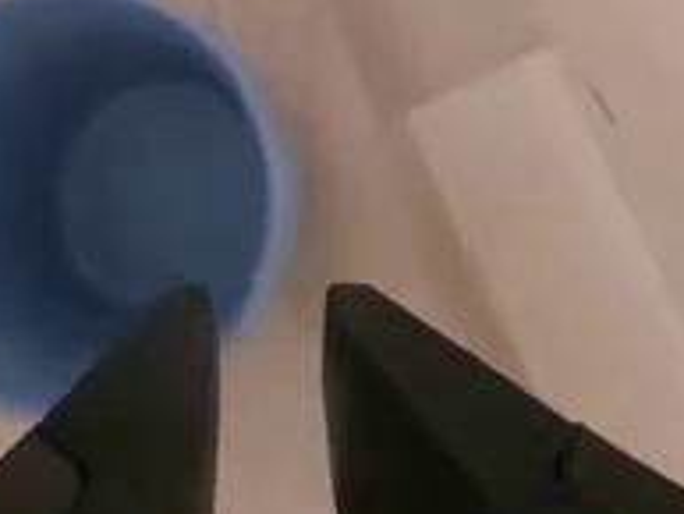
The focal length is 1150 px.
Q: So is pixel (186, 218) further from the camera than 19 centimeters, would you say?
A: yes
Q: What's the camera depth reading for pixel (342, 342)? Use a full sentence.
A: The camera depth at pixel (342, 342) is 10.1 centimeters.
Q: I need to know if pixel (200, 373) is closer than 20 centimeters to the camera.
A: yes
